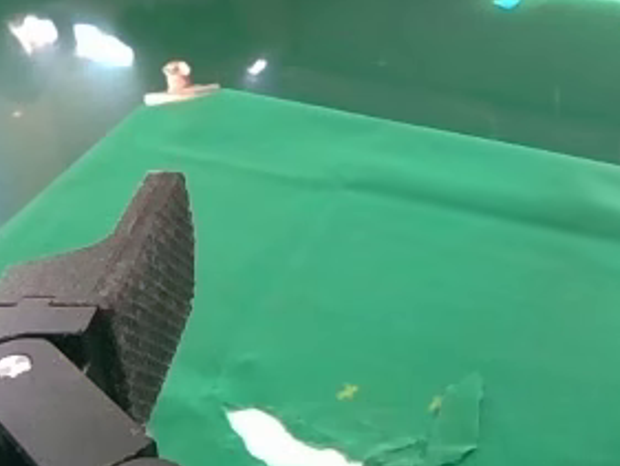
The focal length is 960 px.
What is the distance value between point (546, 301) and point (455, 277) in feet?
0.24

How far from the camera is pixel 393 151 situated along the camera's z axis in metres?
0.90

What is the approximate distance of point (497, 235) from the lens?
2.615 feet

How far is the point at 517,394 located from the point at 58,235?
1.318 feet

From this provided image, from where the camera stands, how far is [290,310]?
2.437 feet

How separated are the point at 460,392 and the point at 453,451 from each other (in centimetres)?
5.0

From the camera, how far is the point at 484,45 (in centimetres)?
271.2

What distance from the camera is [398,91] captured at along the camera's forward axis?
2.53 m

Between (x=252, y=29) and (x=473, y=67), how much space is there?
0.68m

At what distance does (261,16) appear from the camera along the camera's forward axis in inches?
115.48

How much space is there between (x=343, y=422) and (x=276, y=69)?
2097 mm

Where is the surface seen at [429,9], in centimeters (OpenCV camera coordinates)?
(37.1, -69.1, 291.7)

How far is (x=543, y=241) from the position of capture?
78.7 cm

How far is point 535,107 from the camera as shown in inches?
96.14

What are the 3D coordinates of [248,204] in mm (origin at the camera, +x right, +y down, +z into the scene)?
(-51, -26, 848)

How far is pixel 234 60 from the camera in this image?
2.73 metres

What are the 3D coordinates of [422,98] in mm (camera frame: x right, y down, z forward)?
(299, -355, 2500)

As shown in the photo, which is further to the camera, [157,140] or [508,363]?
[157,140]

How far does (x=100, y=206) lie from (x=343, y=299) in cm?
24.2

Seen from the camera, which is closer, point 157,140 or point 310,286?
point 310,286
